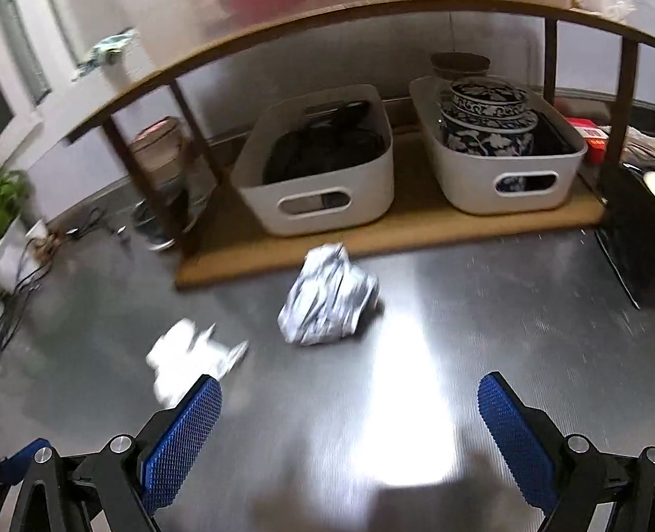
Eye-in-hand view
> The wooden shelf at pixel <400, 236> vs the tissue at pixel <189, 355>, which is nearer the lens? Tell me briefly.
The closer one is the tissue.
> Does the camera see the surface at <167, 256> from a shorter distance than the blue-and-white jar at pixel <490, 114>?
No
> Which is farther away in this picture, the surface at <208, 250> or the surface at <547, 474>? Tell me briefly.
The surface at <208, 250> is farther.
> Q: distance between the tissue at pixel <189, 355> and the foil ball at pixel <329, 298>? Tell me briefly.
They're about 120 mm apart.
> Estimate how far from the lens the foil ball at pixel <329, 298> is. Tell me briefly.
About 197 mm from the camera.
